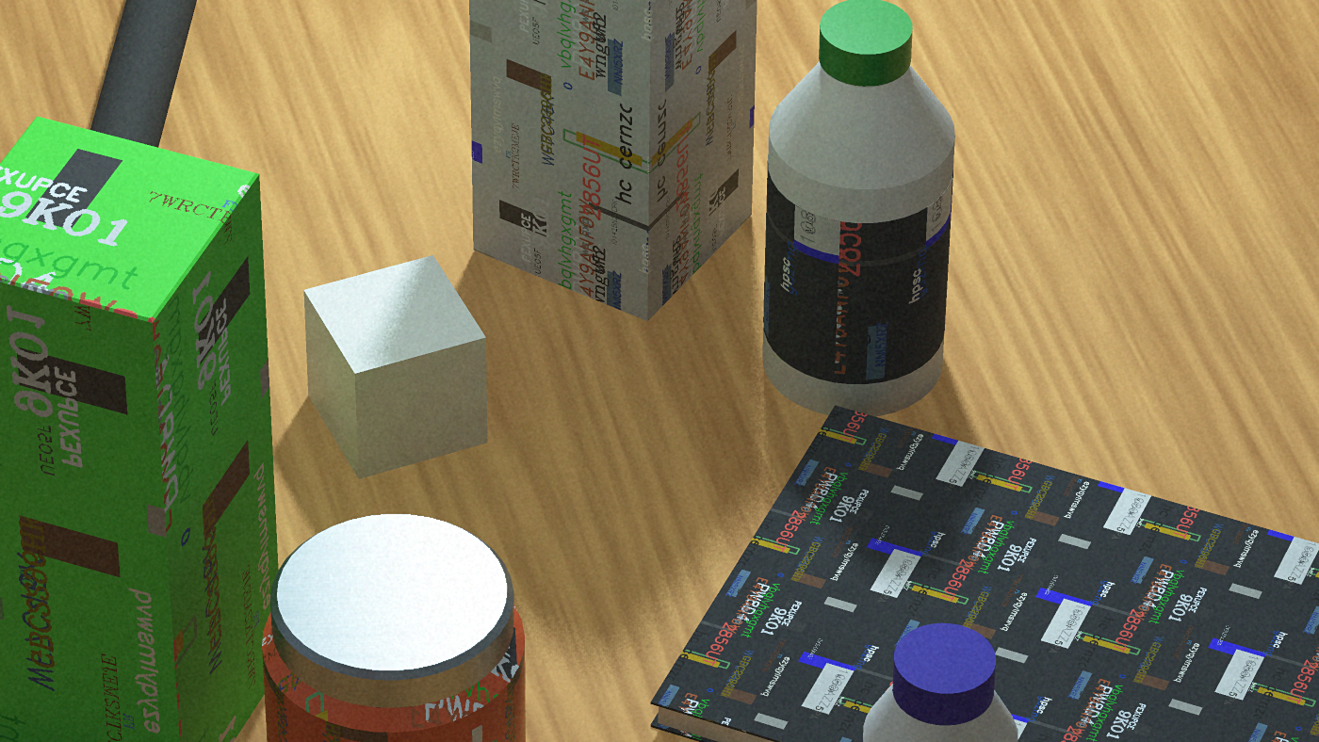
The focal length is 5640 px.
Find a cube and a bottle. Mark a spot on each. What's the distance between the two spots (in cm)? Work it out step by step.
Cube: pixel (396, 366), depth: about 184.0 cm
Bottle: pixel (858, 221), depth: about 183.4 cm
Difference in the image plane: about 15.8 cm
Depth difference = 184.0 - 183.4 = 0.6 cm
Straight-line distance = sqrt(difference in the image plane^2 + depth difference^2) = sqrt(15.8^2 + 0.6^2) = 15.8 cm
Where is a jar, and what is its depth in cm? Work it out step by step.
Position in the image: (394, 637)
Edge pixels: (265, 628), (522, 628)
Apparent size = 522 - 265 = 257 px
Physical size: about 7.7 cm
Depth = focal length * physical size / apparent size = 5640 * 7.7 / 257 = 169.0 cm
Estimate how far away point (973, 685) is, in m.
1.65
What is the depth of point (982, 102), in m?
2.02
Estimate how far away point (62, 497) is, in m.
1.67
